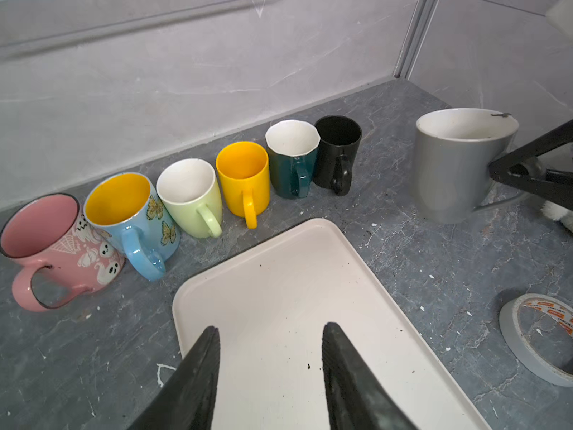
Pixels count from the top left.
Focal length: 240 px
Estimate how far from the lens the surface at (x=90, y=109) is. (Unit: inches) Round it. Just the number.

16

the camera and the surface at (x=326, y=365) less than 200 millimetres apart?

Yes.

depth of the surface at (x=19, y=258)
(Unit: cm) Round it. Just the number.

25

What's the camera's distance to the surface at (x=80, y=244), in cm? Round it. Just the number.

28

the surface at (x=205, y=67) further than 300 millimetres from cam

Yes.

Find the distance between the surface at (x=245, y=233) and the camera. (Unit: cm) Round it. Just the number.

41

